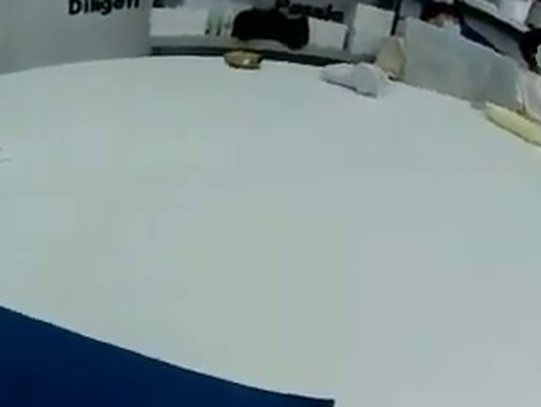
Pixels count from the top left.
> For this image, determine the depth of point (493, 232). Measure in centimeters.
30.3 cm
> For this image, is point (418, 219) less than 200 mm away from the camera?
no
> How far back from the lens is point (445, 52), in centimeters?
103.7 cm
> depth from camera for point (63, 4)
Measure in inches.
79.7 in
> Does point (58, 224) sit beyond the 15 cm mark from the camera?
yes
